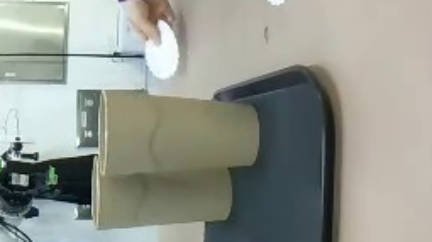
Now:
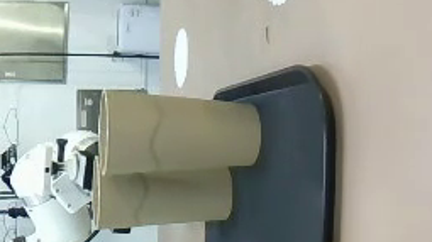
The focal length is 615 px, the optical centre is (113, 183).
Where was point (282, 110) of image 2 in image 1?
[280, 111]
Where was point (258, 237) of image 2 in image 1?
[257, 238]
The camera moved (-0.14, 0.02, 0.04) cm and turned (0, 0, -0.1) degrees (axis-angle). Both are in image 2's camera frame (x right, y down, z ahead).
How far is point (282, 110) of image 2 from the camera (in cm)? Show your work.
In image 1: (280, 111)
Lens distortion: too large to triangulate
Depth: about 53.9 cm
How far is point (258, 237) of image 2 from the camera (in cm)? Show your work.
In image 1: (257, 238)
Lens distortion: small
Without the rotation = (257, 238) rotated by (0, 0, 0.1) degrees = (257, 238)
Parallax in x = 257 - 258 = -1 px, too small to triangulate
Depth: about 60.5 cm
